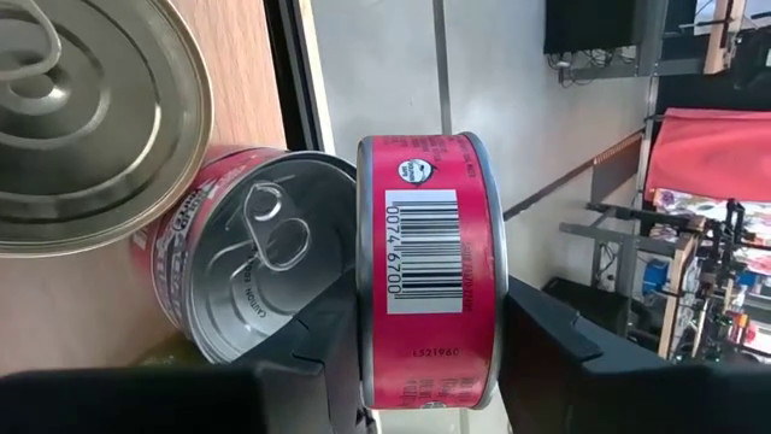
the tin @ 431,282 measured length (inches): 3
real distance the tin @ 431,282 to the silver lid @ 105,118 (inches): 4
the silver lid @ 105,118/the tin @ 431,282 farther from lens: silver lid
